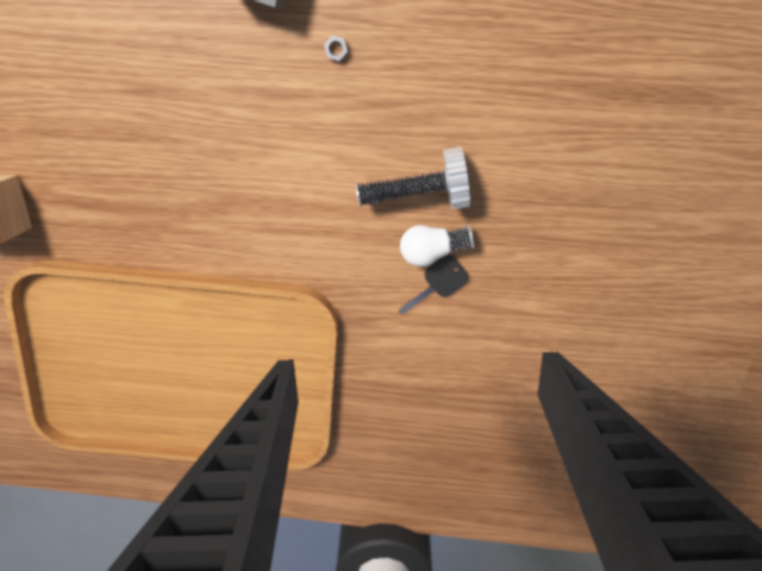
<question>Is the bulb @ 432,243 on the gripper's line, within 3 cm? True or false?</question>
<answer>False</answer>
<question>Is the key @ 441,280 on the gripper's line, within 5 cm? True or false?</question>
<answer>False</answer>
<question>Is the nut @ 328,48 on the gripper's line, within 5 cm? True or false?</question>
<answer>False</answer>
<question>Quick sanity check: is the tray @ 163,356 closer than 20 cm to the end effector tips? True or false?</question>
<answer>False</answer>
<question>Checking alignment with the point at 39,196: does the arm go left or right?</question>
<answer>Left</answer>
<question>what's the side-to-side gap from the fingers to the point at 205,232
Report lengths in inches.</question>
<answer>Left 5.3 in</answer>
